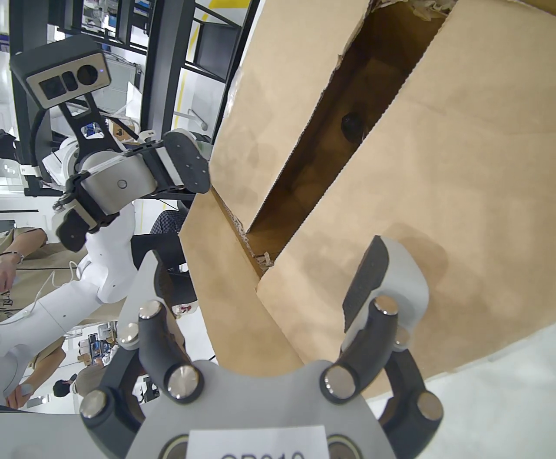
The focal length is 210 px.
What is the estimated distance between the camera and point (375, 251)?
0.306 ft

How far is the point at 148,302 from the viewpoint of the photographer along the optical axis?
3.25 inches

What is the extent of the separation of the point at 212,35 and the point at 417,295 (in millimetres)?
2256

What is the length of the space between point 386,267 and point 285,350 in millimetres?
147

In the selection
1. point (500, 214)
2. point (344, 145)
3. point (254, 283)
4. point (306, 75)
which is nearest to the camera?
point (500, 214)

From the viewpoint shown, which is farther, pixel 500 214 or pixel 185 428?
pixel 500 214

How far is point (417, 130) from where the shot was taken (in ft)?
0.336

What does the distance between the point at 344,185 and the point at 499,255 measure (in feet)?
0.271

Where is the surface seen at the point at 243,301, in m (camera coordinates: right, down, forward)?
(-0.033, 0.078, 0.229)

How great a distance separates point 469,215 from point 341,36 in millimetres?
137

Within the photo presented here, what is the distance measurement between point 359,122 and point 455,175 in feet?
0.691

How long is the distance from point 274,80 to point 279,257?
161 millimetres

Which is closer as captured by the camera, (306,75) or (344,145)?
(306,75)

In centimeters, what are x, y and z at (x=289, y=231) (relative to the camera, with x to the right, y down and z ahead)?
(2.3, 0.2, 29.9)

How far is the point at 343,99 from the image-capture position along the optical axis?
274mm

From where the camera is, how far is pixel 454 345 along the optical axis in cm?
9.9

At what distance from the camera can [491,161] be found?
83 mm

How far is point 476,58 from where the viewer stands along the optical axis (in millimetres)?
81

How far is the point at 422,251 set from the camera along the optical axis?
0.107 meters

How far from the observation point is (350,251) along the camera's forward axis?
0.449ft

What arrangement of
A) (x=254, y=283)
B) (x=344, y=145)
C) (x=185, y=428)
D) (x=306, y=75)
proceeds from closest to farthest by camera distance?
(x=185, y=428)
(x=306, y=75)
(x=254, y=283)
(x=344, y=145)

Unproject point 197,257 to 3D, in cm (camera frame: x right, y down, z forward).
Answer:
(-10.9, 4.0, 30.4)

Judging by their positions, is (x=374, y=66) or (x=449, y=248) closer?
(x=449, y=248)
